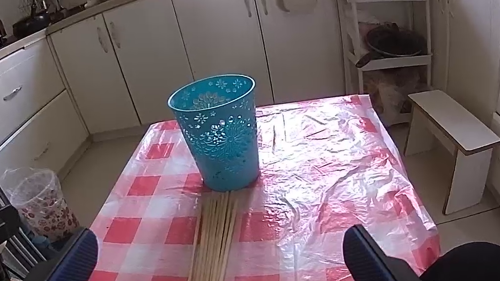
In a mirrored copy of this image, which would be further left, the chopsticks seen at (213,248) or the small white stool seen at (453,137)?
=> The small white stool.
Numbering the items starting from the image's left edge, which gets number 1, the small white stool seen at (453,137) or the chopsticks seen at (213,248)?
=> The chopsticks.
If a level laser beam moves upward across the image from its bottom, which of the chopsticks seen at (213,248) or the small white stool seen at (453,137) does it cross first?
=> The chopsticks.
